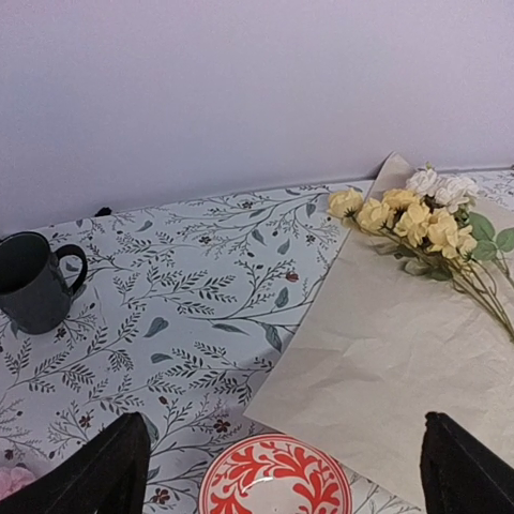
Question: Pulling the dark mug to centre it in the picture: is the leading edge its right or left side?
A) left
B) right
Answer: B)

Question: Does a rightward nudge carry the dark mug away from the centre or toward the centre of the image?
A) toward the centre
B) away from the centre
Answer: A)

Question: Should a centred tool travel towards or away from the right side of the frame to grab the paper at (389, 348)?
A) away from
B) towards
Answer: B)

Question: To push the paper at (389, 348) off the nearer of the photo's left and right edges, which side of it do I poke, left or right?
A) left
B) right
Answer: A)

